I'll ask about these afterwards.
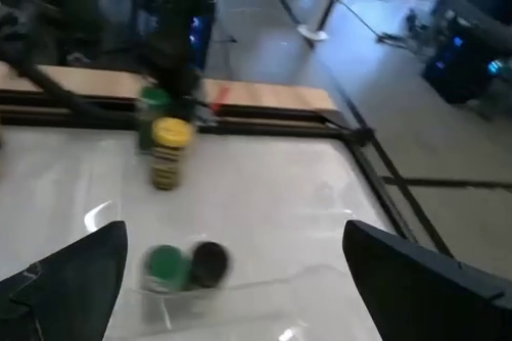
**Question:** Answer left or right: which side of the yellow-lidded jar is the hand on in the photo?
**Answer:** right

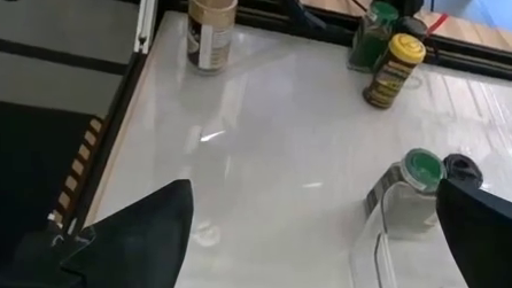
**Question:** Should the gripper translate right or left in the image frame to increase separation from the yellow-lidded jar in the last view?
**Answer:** left

